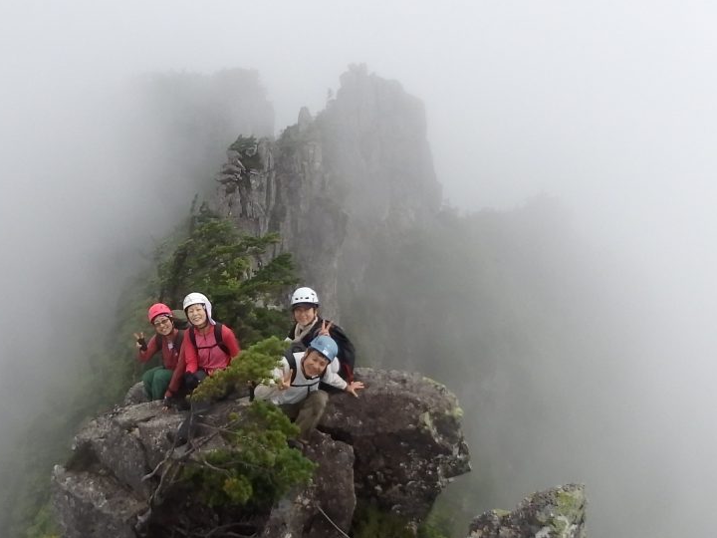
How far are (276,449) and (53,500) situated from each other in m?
6.13

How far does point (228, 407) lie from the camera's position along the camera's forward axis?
31.2ft

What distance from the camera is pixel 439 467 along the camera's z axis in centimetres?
988

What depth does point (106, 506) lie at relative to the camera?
374 inches

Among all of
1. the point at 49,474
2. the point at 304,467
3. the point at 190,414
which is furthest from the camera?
the point at 49,474

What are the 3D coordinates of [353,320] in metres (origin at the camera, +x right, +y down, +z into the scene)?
(-0.83, 7.30, 78.29)

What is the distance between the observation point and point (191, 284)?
66.0 feet

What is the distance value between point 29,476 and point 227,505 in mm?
47174

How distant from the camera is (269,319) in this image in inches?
704

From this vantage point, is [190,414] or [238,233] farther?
[238,233]

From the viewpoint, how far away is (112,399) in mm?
37331

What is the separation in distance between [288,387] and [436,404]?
2.98 meters

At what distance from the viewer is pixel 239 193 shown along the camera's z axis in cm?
5464

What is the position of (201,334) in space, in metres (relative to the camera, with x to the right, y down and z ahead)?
(-2.72, 1.13, 9.32)

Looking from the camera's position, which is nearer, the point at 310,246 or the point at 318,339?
the point at 318,339

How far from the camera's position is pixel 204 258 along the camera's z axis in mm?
19743

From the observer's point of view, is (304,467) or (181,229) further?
(181,229)

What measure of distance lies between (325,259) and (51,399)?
124 ft

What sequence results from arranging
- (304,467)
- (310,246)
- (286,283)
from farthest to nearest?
(310,246) → (286,283) → (304,467)

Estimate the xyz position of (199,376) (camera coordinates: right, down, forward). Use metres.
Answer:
(-2.82, 1.90, 9.53)

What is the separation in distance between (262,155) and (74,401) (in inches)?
1559

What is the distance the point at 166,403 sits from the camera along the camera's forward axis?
34.2 feet

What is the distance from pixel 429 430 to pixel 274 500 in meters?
2.95
